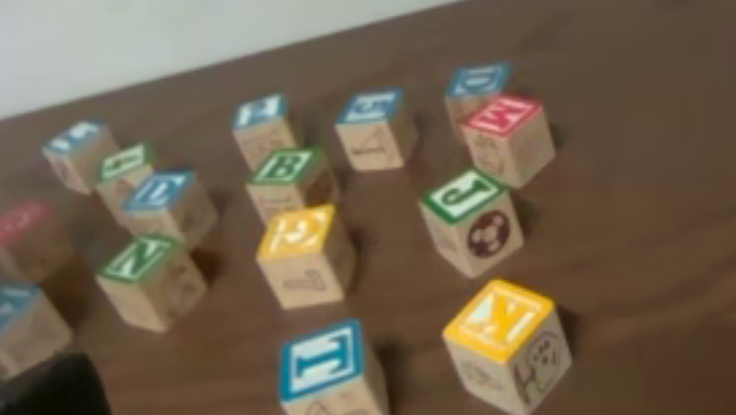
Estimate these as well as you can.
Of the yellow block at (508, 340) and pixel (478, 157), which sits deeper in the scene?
It's pixel (478, 157).

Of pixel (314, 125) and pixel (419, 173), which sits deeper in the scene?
It's pixel (314, 125).

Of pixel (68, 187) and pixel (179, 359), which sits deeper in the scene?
It's pixel (68, 187).

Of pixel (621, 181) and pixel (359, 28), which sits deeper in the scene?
It's pixel (359, 28).

